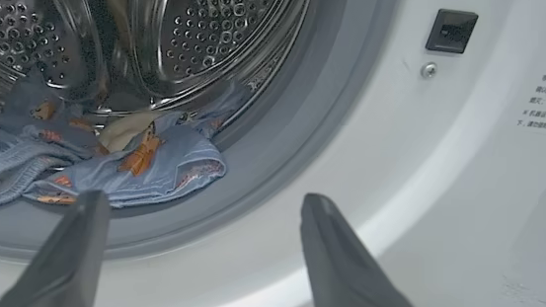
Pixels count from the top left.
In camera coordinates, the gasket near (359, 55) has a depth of 28.4 centimeters.
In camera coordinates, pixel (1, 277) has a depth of 31.7 centimeters.
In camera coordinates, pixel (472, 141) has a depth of 31.6 centimeters.
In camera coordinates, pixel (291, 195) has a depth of 33.3 centimeters.
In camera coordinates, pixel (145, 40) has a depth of 64.0 centimeters.
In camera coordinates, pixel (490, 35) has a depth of 29.7 centimeters.
